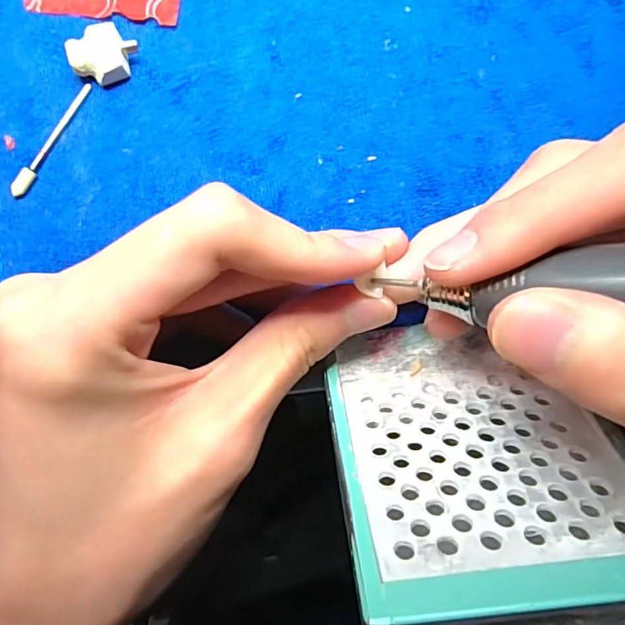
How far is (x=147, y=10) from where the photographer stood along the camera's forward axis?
178 mm

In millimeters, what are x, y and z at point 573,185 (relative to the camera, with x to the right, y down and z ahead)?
(52, -25, 106)

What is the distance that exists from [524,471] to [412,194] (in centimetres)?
9.4

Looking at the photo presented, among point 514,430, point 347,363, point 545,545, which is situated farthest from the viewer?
point 347,363

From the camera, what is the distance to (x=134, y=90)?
7.05 inches

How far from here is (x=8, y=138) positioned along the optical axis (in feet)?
0.583

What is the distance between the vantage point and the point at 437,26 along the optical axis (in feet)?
0.591

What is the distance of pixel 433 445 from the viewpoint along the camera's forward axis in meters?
0.147

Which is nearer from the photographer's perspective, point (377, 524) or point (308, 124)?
point (377, 524)

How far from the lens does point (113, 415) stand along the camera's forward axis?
113mm

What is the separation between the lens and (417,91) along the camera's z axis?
17.9 centimetres

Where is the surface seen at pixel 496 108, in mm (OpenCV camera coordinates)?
(62, -70, 179)

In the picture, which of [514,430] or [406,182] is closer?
[514,430]

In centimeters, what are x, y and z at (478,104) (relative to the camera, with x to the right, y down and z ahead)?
(5.6, -7.1, 17.9)

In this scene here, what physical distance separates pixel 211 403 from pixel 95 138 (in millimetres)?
113

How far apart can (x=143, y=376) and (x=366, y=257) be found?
0.202 ft

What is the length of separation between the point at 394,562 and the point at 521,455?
0.153 feet

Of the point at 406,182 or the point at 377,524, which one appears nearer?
the point at 377,524

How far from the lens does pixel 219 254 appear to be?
0.360 feet

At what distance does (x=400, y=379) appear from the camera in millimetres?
167

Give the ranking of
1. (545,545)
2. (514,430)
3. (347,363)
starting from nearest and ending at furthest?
(545,545) → (514,430) → (347,363)

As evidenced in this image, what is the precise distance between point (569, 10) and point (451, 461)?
0.515 ft

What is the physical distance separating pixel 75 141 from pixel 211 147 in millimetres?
51
